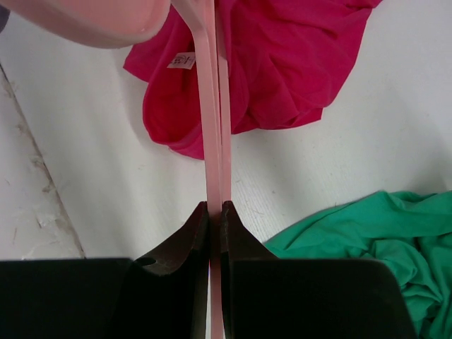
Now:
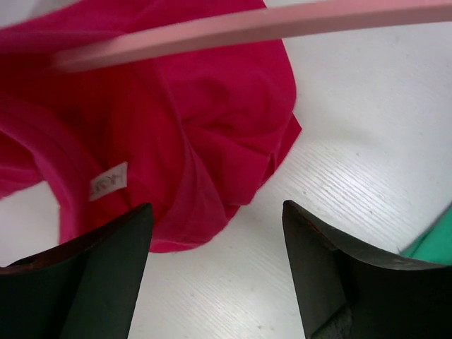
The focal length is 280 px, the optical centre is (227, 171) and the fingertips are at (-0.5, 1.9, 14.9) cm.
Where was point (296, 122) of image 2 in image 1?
[320, 113]
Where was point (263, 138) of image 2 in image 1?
[303, 99]
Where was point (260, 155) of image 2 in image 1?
[296, 108]
